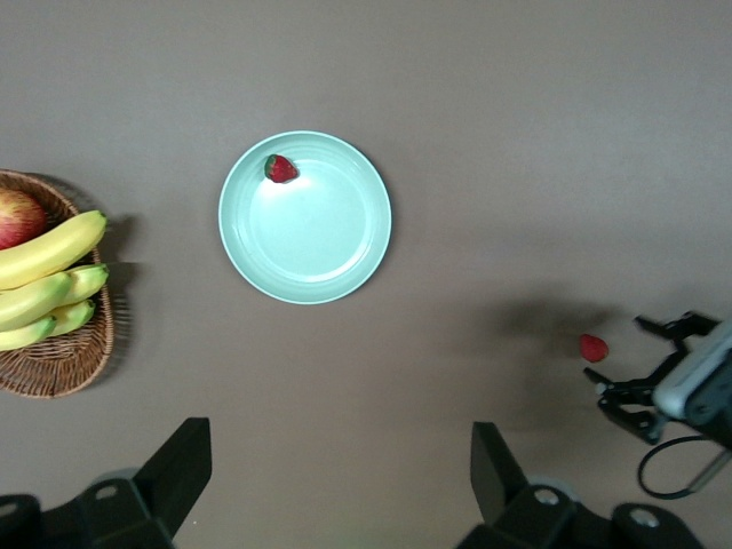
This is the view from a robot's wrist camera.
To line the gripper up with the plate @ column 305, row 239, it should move 0.07 m left and 0.08 m up.
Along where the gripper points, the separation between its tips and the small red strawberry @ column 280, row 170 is 0.34 m.
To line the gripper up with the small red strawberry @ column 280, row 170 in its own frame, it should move 0.09 m left and 0.15 m up.
